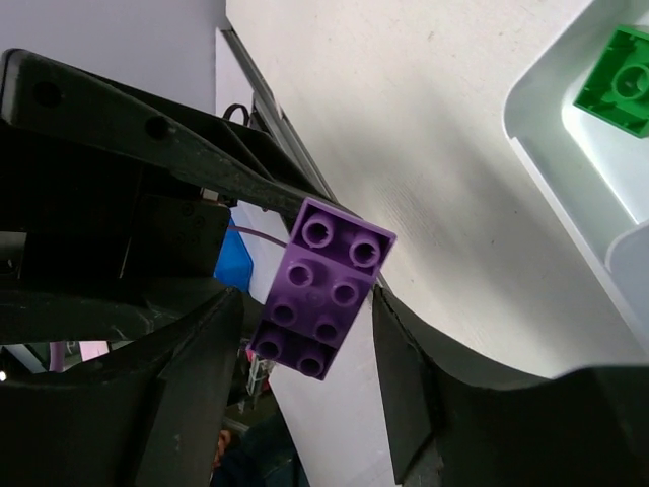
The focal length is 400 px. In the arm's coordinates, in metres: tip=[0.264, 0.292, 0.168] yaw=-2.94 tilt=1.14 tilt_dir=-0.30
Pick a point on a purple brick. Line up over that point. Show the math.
Purple brick: pixel (337, 253)
Where the gripper would land: (307, 293)
Gap right in the picture ≈ 0.012 m
Gap up in the picture ≈ 0.021 m
Picture right, in the arm's axes = (cos(yaw), sin(yaw)) = (cos(-2.94), sin(-2.94)) = (-0.980, -0.200)
Picture up, in the arm's axes = (-sin(yaw), cos(yaw)) = (0.200, -0.980)
Move = gap right · picture right + gap up · picture up = 0.012 · (-0.980, -0.200) + 0.021 · (0.200, -0.980) = (-0.008, -0.023) m
Target = tip + move = (0.264, 0.292) + (-0.008, -0.023) = (0.256, 0.269) m
Distance to move = √((-0.008)² + (-0.023)²) = 0.024 m
Lined up to begin with (within 0.02 m)? 0.024 ≥ 0.02, so no
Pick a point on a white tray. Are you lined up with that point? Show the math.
White tray: pixel (586, 164)
Where the gripper would land: (307, 293)
Gap right in the picture ≈ 0.007 m
Gap up in the picture ≈ 0.035 m
Picture right, in the arm's axes = (cos(yaw), sin(yaw)) = (cos(-2.94), sin(-2.94)) = (-0.980, -0.200)
Picture up, in the arm's axes = (-sin(yaw), cos(yaw)) = (0.200, -0.980)
Move = gap right · picture right + gap up · picture up = 0.007 · (-0.980, -0.200) + 0.035 · (0.200, -0.980) = (0.000, -0.036) m
Target = tip + move = (0.264, 0.292) + (0.000, -0.036) = (0.264, 0.256) m
Distance to move = √(0.000² + (-0.036)²) = 0.036 m
Lined up (within 0.02 m)? 0.036 ≥ 0.02, so no
